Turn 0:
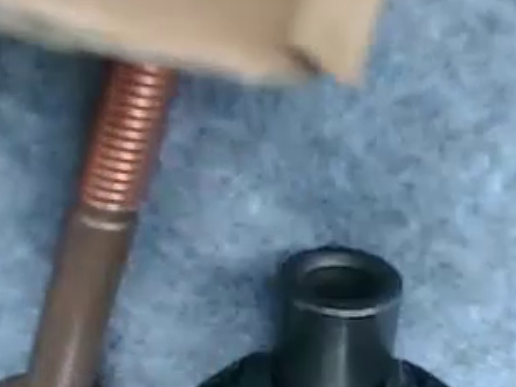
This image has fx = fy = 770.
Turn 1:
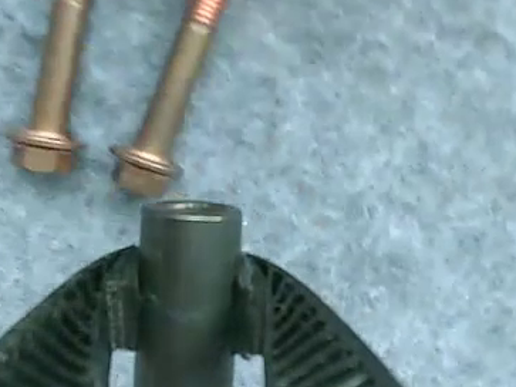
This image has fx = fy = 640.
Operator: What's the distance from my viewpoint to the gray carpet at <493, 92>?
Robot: about 7.1 in
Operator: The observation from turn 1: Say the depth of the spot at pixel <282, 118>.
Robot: about 7.1 in
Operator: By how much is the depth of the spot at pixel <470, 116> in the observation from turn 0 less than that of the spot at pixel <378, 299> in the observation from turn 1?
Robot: 3.3 in
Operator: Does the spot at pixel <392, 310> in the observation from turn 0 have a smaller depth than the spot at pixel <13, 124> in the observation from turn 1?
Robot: yep
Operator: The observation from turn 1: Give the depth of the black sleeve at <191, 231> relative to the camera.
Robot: about 4.5 in
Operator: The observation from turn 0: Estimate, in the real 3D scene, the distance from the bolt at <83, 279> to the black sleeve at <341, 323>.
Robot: about 1.5 in
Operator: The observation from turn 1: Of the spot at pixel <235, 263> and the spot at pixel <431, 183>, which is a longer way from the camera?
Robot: the spot at pixel <431, 183>
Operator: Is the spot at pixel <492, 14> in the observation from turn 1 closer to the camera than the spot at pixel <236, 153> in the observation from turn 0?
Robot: nope
